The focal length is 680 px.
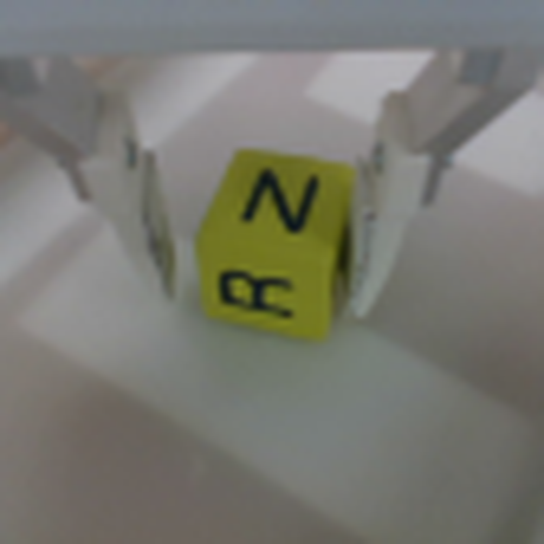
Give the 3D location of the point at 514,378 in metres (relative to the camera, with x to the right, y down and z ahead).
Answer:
(0.063, 0.028, 0.183)

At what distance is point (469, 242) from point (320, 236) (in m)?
0.067

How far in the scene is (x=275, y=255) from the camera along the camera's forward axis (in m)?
0.165

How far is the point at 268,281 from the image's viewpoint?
172 millimetres

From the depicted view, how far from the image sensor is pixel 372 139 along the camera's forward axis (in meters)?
0.239

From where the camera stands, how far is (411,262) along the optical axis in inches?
8.12

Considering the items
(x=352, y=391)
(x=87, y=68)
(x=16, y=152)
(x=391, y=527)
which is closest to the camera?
(x=391, y=527)

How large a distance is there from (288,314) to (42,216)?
9.0 centimetres

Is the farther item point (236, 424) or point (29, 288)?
point (29, 288)

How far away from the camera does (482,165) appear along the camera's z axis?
0.232m

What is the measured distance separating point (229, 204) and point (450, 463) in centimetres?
8.4

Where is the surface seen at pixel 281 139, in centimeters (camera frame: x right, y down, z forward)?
(0.1, -4.7, 23.8)

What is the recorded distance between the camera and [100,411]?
176 millimetres

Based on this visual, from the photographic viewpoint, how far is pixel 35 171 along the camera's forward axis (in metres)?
0.227

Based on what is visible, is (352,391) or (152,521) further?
(352,391)

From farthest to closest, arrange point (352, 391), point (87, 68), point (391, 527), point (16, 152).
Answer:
point (87, 68) > point (16, 152) > point (352, 391) > point (391, 527)

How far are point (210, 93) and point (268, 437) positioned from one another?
0.136 metres

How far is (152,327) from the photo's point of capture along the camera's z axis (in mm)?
192

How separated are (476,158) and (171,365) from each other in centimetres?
12.6

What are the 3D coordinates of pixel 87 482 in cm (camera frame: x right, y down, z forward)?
(-4.6, 5.0, 16.5)

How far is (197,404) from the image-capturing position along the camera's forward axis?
0.177m

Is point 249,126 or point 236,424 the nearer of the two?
point 236,424

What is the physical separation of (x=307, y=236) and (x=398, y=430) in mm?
55
